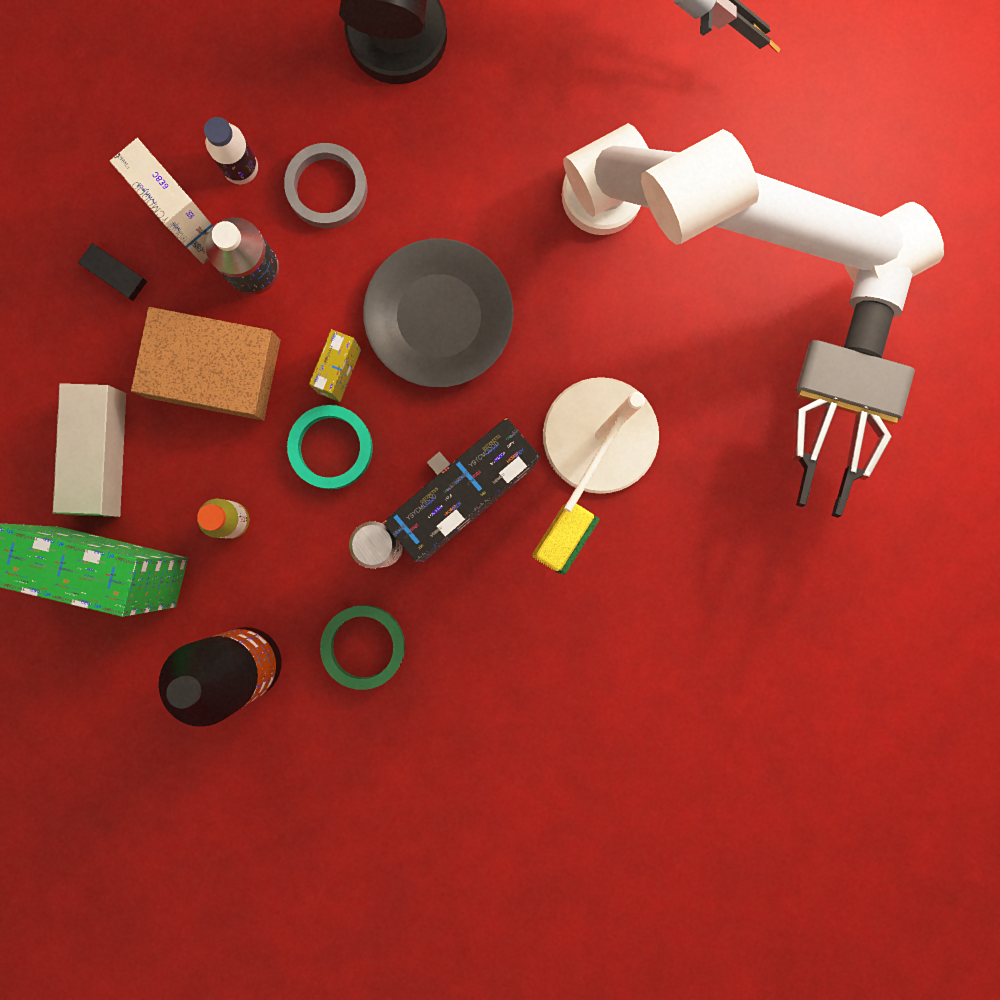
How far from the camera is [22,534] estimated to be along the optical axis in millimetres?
1244

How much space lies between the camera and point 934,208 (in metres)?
1.496

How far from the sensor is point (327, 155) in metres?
1.474

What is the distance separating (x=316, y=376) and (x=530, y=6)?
554 mm

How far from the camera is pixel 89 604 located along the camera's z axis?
1241 millimetres

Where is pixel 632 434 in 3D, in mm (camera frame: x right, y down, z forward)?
(164, -81, 1464)

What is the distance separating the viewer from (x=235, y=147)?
138.4cm

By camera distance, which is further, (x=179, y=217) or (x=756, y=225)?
(x=179, y=217)

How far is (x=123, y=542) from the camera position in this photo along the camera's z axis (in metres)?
1.453

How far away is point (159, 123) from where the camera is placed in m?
1.486

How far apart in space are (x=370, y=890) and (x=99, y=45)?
43.56 inches

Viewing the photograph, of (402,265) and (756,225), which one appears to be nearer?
(756,225)

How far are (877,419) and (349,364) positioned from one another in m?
0.617

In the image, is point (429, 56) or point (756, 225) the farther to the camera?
point (429, 56)

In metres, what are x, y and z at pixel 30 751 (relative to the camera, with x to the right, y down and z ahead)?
(-0.575, 0.308, 1.449)

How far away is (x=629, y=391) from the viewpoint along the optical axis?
4.810 feet

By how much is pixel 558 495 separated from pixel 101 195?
684 mm
